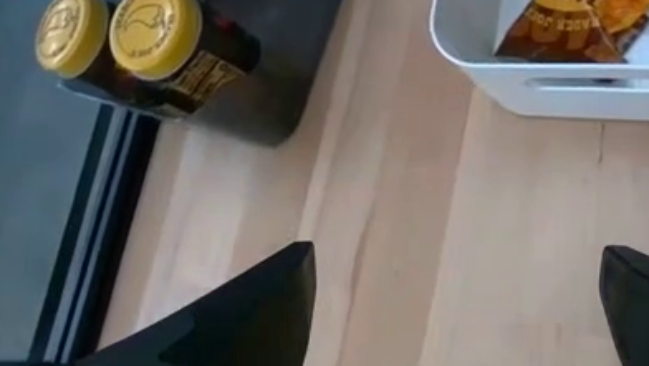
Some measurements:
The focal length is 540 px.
Relative to the camera, pixel [202, 245] sits at a depth of 0.378m.
The camera is separated from pixel [12, 328] by 1.887m.
The distance of pixel [585, 181] from pixel [146, 361] is about 0.247m.
